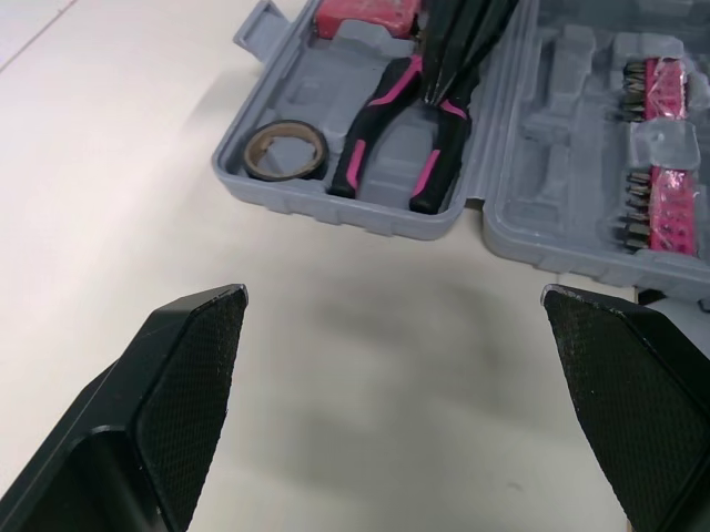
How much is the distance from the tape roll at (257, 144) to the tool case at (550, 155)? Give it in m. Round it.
0.14
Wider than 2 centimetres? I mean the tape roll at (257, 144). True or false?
true
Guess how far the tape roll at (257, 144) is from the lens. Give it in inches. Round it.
9
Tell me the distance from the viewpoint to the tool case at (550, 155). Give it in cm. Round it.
21
